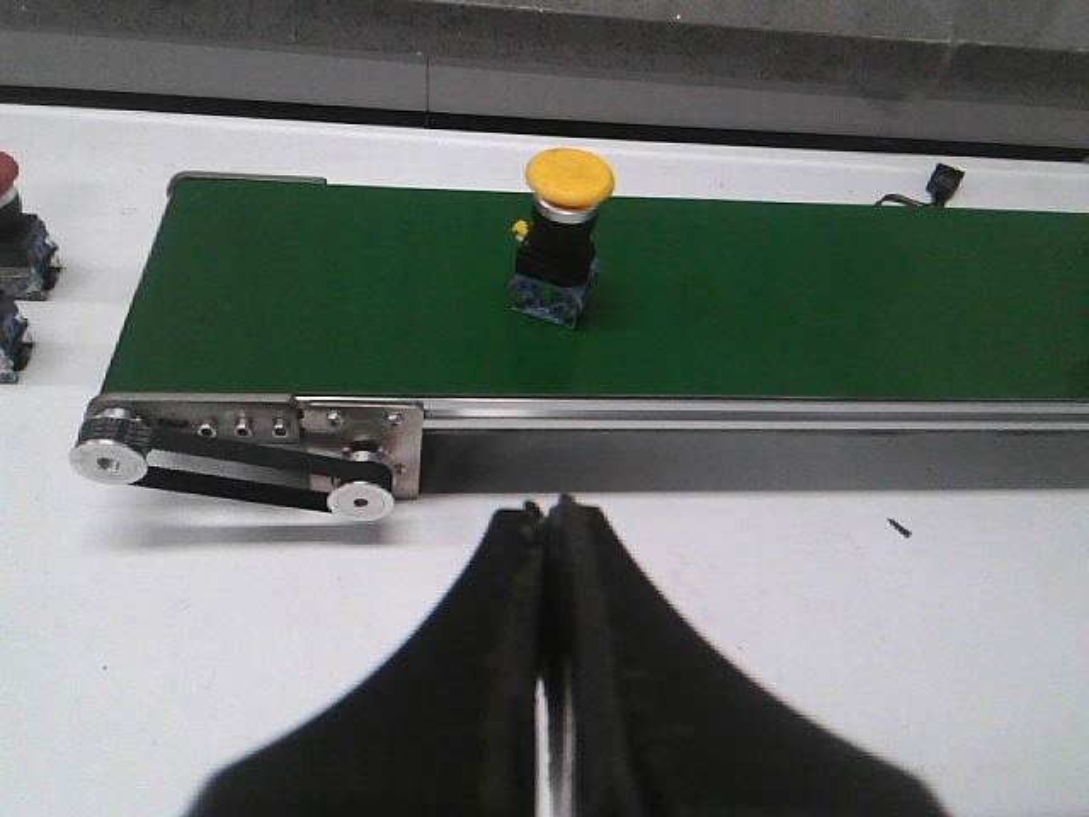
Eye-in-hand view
Prompt: Could you estimate how far the yellow cap is from the camera, in millimetres?
Response: The camera depth at the yellow cap is 344 mm.

Prompt: For a two-finger grasp, how wide is the yellow cap, in millimetres?
Response: A grasp on the yellow cap requires a jaw opening of about 36 mm.

